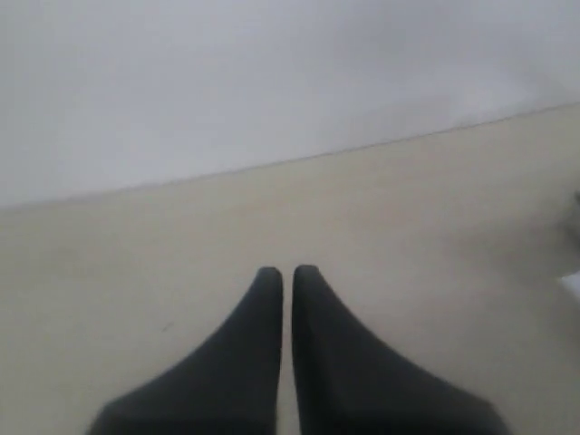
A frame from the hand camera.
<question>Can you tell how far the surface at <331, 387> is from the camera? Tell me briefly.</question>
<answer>Maybe 61 mm.</answer>
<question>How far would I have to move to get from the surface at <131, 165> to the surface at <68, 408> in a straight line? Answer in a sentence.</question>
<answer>The distance is about 217 mm.</answer>
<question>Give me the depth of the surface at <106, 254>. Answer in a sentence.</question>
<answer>The camera is 413 mm from the surface at <106, 254>.</answer>
